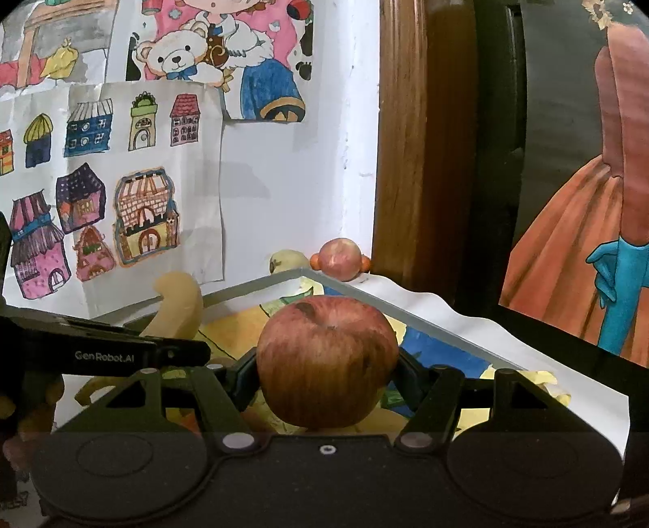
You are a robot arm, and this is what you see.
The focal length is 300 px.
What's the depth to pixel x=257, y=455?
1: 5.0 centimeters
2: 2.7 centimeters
1
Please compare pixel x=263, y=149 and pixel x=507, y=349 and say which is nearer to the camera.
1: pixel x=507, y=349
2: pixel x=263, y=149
1
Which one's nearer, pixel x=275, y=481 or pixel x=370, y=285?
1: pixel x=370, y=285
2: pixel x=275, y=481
2
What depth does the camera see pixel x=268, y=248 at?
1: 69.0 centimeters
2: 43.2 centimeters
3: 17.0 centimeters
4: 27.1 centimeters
2
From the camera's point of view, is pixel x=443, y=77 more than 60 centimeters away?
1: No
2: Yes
1
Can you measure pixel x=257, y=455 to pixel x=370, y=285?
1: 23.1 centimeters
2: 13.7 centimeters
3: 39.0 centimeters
3
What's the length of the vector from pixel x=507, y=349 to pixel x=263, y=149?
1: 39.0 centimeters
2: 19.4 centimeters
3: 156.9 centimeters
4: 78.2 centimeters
1
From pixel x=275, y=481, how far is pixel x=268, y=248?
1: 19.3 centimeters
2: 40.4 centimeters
2
